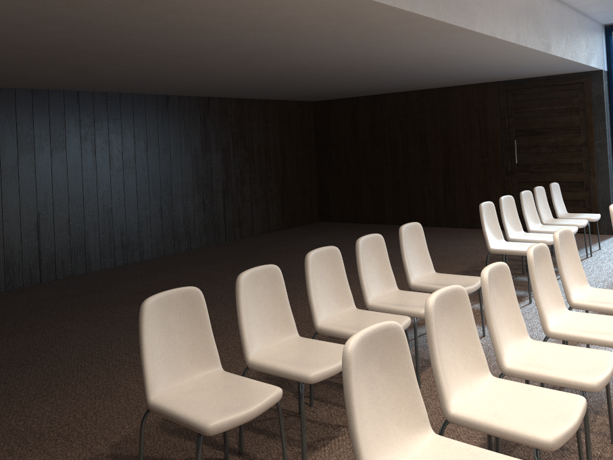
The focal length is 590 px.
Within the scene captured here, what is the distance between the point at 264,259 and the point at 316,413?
491 centimetres

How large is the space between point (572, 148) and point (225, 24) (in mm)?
6818

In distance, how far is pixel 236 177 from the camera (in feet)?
33.8

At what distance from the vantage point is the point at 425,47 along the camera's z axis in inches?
221

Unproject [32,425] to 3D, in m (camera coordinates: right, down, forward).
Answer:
(-1.61, 1.13, 3.72)

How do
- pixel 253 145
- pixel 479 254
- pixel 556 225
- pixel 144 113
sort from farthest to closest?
pixel 253 145, pixel 144 113, pixel 479 254, pixel 556 225

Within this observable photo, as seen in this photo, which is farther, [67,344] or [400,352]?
[67,344]

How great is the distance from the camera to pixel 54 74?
615 centimetres

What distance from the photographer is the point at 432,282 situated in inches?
185

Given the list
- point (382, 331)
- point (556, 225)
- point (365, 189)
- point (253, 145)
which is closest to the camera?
point (382, 331)

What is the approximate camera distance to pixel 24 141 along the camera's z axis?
739 cm

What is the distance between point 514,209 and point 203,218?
16.7 feet

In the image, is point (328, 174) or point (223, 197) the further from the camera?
point (328, 174)

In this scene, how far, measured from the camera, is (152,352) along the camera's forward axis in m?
2.83

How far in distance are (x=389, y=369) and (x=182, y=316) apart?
1165mm

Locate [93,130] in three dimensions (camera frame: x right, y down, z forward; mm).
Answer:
(-2945, -1371, 8107)

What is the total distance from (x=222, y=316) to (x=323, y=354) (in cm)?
265

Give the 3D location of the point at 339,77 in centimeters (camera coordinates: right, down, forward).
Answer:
(45, -205, 780)

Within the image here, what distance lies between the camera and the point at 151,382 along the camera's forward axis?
2.79 meters

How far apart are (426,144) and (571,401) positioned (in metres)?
8.33

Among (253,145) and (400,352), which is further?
(253,145)

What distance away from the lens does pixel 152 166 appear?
8919 millimetres

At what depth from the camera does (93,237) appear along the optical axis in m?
8.26
